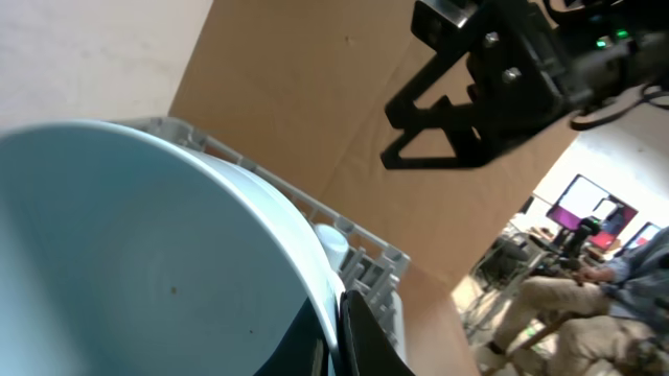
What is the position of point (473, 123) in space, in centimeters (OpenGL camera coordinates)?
(7.1, 3.4, -17.6)

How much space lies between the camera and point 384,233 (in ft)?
2.649

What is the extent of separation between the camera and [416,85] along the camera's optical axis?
0.180m

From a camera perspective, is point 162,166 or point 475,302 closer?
point 162,166

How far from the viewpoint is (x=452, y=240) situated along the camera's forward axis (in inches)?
31.33

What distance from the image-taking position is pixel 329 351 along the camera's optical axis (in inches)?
2.70

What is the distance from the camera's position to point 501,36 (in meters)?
0.172

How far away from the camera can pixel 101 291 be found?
125 mm

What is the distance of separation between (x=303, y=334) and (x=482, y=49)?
0.572 ft

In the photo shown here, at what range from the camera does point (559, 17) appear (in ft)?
0.734

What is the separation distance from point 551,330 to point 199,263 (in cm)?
206.0

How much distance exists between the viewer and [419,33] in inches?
10.34

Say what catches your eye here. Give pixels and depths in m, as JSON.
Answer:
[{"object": "bowl", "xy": [127, 240], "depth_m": 0.125}]

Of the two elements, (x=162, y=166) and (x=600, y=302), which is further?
(x=600, y=302)

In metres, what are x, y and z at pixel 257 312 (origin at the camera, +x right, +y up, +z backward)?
(-0.029, -0.045, -0.123)

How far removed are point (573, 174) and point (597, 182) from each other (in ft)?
0.921

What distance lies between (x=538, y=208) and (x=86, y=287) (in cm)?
267.2

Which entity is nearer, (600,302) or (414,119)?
(414,119)
